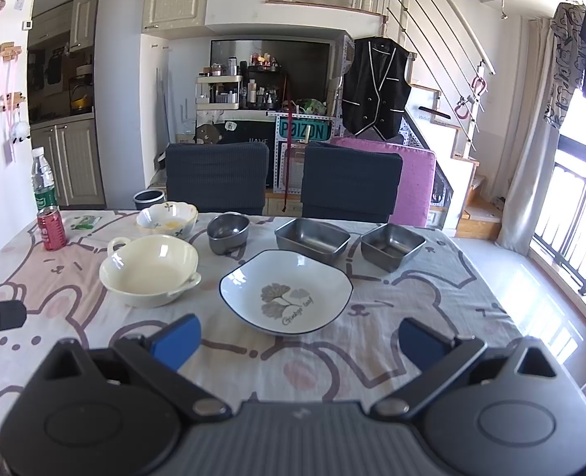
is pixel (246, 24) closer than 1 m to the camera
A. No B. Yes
A
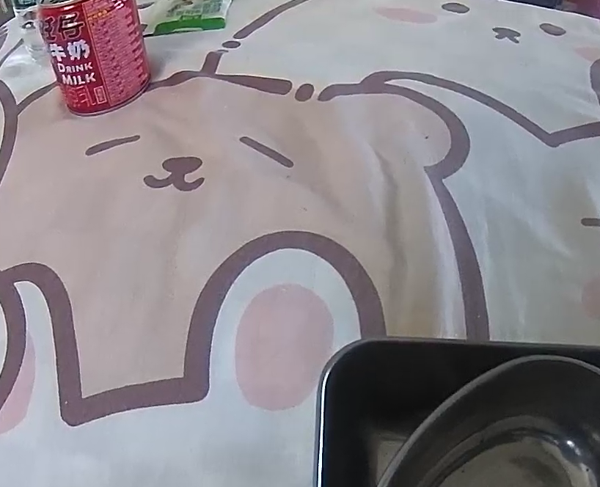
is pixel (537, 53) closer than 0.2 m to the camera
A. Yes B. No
B
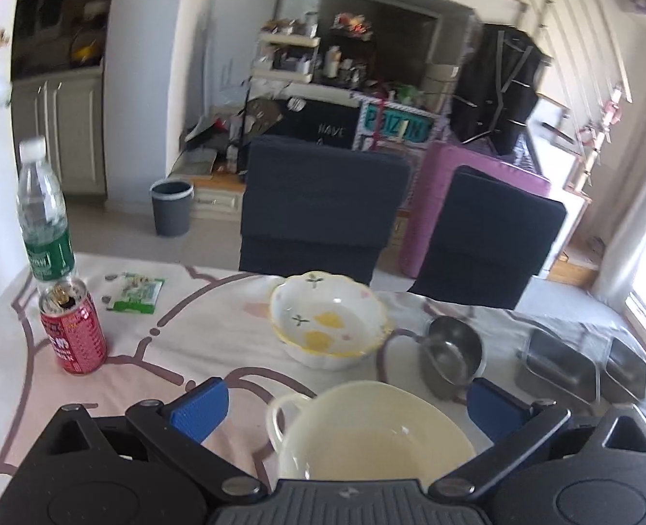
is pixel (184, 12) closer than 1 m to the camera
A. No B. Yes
A
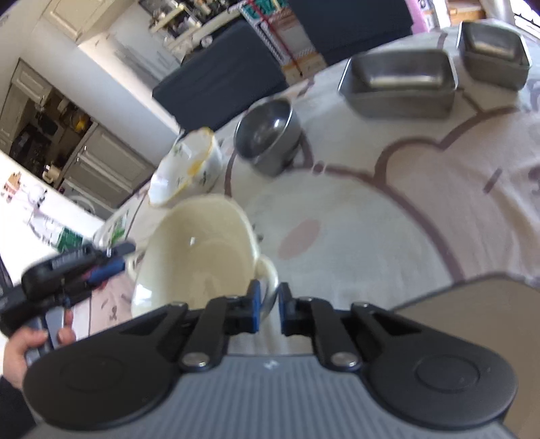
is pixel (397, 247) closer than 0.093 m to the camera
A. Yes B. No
B
